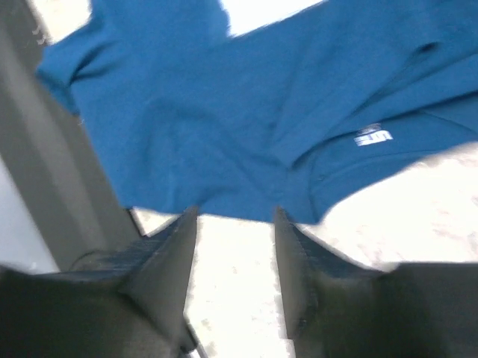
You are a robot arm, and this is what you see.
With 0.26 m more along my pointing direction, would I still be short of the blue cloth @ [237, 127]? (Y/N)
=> N
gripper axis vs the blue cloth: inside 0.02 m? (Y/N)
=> N
